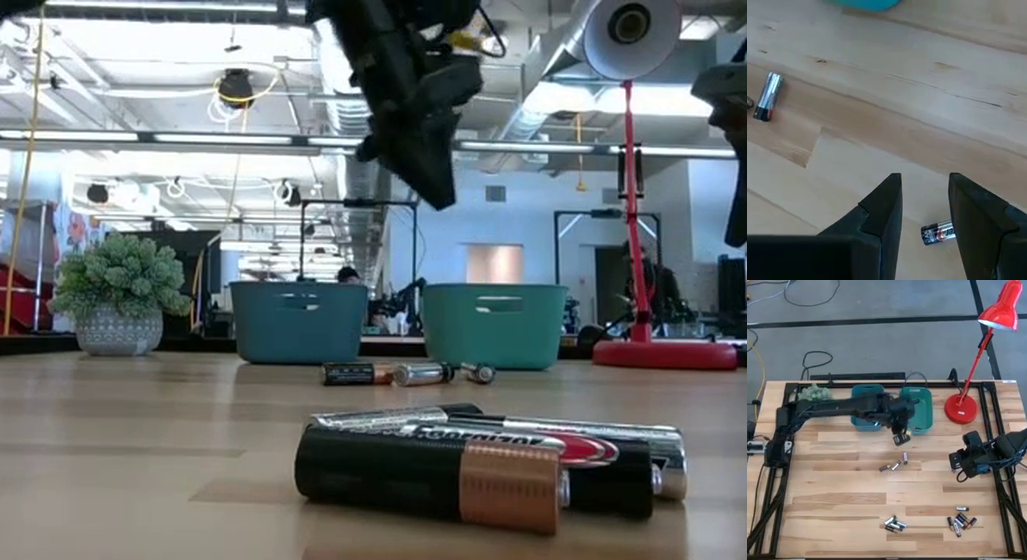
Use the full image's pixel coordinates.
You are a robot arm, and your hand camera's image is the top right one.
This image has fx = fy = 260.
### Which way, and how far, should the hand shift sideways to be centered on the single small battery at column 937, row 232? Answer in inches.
0.7 to the right

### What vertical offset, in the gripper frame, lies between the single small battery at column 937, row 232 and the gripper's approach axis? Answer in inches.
2.9 down

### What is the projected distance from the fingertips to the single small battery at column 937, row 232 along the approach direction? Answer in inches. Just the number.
2.3

